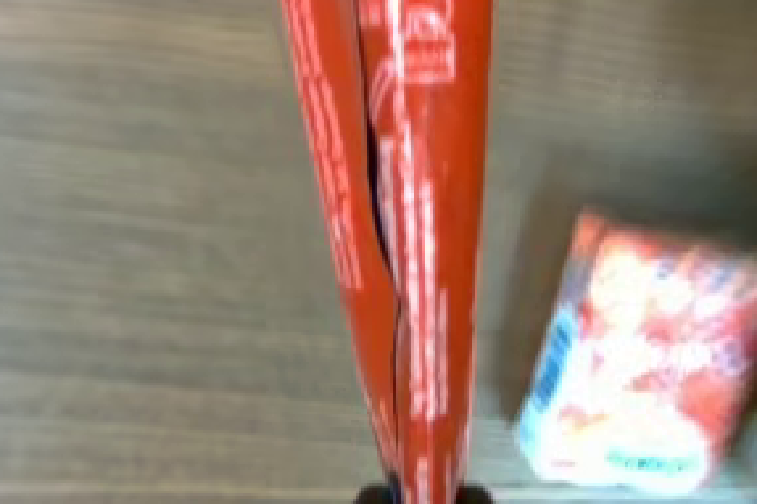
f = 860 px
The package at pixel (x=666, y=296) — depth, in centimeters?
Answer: 23.3 centimeters
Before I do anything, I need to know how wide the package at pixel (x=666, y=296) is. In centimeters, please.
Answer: 5.8 centimeters
